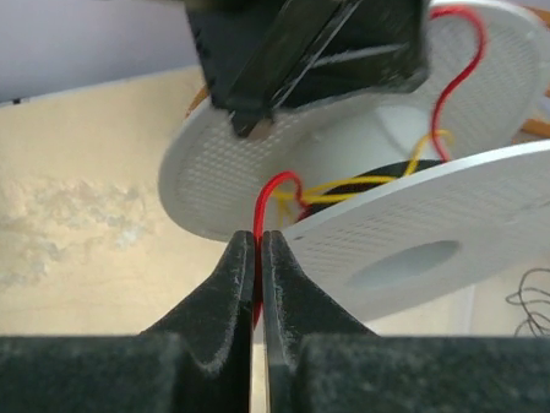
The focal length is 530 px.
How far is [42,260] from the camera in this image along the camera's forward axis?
49.0 centimetres

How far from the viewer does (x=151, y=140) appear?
23.73 inches

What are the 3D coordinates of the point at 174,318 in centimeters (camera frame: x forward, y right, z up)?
(8.7, -1.7, -1.8)

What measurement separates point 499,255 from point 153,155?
0.430 metres

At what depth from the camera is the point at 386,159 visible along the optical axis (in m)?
0.214

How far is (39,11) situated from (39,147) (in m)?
0.165

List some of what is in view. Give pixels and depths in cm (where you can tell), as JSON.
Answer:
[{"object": "spool", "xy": [469, 215], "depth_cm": 18.9}, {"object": "red cable", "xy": [263, 205]}]

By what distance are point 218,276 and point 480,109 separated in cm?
17.3

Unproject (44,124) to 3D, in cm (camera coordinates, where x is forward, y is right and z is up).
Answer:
(60.1, -26.5, 9.5)

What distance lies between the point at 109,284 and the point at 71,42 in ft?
1.106

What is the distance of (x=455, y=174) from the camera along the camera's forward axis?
0.162 m

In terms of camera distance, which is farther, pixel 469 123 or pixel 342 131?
pixel 469 123

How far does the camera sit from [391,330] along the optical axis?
1.571 ft

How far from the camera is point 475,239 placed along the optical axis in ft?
0.693

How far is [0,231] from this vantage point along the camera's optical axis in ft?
1.655

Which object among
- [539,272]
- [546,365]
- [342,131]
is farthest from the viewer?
[539,272]

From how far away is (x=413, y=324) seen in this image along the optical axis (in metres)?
0.484

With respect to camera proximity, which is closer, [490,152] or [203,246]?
[490,152]
